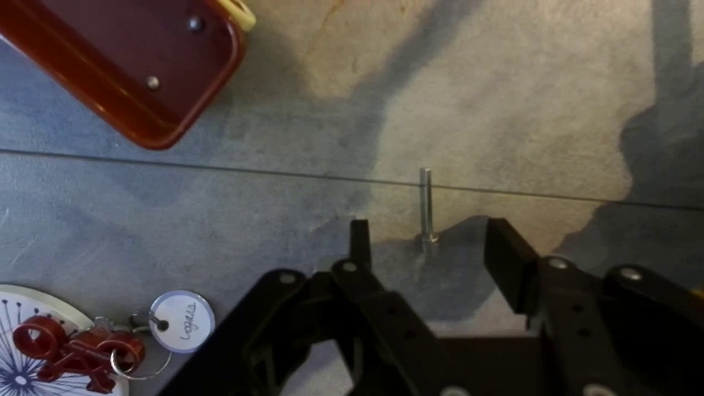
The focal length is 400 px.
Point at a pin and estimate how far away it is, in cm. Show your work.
Pixel: (427, 205)
Edge pixels: (422, 167), (430, 244)
Apparent size = √((430 − 422)² + (244 − 167)²) = 77 px
Physical size ≈ 3.5 cm
Distance from the camera = focal length × physical size / apparent size = 400 × 3.5 / 77 = 18.2 cm
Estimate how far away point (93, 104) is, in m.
0.120
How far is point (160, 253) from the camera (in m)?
0.186
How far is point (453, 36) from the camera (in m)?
0.149
